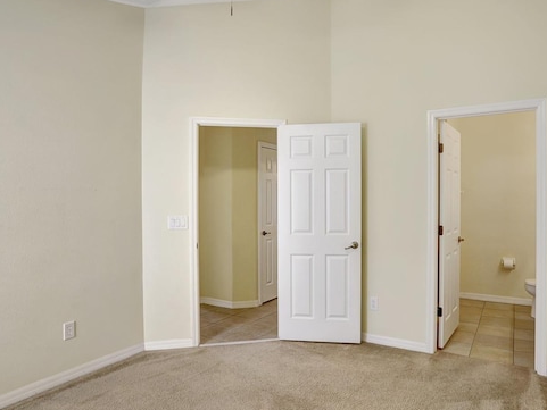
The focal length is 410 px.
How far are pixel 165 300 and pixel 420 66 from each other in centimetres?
309

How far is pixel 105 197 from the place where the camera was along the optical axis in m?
3.49

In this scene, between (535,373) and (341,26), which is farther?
(341,26)

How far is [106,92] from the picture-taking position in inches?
137

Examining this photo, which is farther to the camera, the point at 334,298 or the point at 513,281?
the point at 513,281

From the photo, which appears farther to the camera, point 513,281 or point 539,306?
point 513,281

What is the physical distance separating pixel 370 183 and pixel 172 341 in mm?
2322

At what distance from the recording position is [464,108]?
323cm

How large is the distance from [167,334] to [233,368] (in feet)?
2.70

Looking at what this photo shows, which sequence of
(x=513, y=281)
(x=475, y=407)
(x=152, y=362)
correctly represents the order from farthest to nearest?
1. (x=513, y=281)
2. (x=152, y=362)
3. (x=475, y=407)

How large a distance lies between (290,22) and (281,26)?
0.33ft

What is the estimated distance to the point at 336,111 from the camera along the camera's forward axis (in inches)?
154

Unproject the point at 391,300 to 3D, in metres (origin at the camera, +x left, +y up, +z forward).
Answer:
(-1.08, -0.87, 3.66)

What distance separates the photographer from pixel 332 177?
147 inches

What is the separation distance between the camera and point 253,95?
151 inches

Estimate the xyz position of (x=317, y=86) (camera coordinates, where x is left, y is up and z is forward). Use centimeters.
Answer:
(-43, 115, 391)

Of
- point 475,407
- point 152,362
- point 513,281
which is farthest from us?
point 513,281

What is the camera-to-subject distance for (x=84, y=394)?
298 cm

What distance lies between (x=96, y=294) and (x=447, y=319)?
121 inches

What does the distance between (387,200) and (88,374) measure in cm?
287

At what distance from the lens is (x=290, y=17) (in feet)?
12.6

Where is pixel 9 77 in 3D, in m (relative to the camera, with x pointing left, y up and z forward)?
(1.83, 0.89, 2.93)

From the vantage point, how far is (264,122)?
385 centimetres
